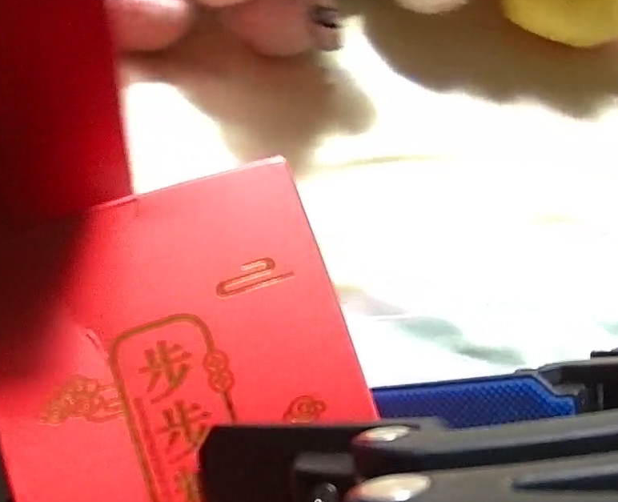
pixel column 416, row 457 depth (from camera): 6.8 centimetres
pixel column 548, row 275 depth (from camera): 23.6 centimetres
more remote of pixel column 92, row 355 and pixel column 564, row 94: pixel column 564, row 94
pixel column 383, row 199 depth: 22.8 centimetres
